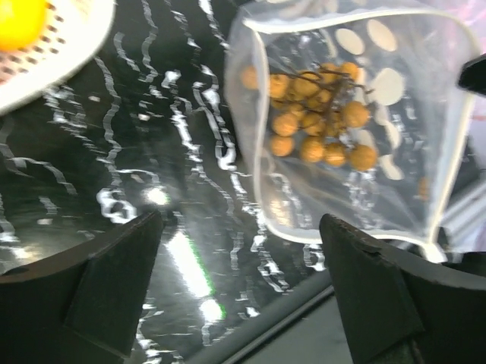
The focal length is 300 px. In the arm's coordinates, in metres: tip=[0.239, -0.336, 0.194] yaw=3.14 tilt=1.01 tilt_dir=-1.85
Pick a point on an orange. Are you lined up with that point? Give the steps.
Orange: at (23, 17)
Spot straight below the gripper: (174, 215)
Error right in the picture ≈ -0.131 m
Error up in the picture ≈ 0.155 m
Picture right, in the arm's axes = (cos(yaw), sin(yaw)) = (cos(3.14), sin(3.14)) = (-1.000, 0.002)
Picture up, in the arm's axes = (-sin(yaw), cos(yaw)) = (-0.002, -1.000)
Move = error right · picture right + error up · picture up = -0.131 · (-1.000, 0.002) + 0.155 · (-0.002, -1.000) = (0.131, -0.155) m
Target = tip + move = (0.239, -0.336) + (0.131, -0.155) = (0.370, -0.491) m
Distance to move = √(0.131² + (-0.155)²) = 0.203 m
Lined up (within 0.02 m)? 0.203 ≥ 0.02, so no
